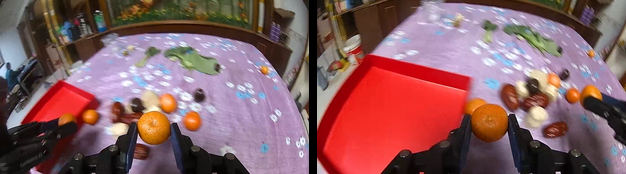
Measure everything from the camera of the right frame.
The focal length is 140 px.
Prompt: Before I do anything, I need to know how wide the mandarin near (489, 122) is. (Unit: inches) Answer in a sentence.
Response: I'd estimate 1.2 inches.

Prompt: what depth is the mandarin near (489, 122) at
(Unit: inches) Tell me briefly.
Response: About 4.2 inches from the camera.

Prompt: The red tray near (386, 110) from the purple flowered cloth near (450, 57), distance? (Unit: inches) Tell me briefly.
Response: Around 7.0 inches, point to point.

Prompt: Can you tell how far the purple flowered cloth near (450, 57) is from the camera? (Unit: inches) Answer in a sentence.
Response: It's about 11.5 inches away.

